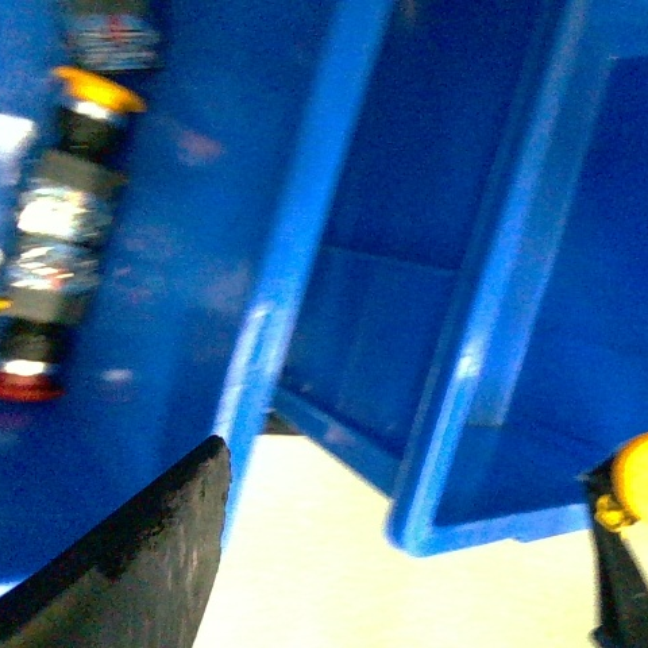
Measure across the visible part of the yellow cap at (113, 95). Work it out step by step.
Actual size ≈ 4.1 cm
Opposite edges: (60, 78), (144, 106)
Size in pixels = sqrt((144 - 60)^2 + (106 - 78)^2) = 89 px
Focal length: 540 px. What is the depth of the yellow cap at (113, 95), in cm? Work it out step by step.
Depth = focal length * actual size / size in pixels = 540 * 4.1 / 89 = 24.9 cm
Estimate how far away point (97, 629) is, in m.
0.063
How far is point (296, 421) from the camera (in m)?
0.349
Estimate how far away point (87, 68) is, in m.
0.252
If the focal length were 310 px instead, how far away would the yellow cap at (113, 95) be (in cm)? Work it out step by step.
Depth = focal length * actual size / size in pixels = 310 * 4.1 / 89 = 14.3 cm
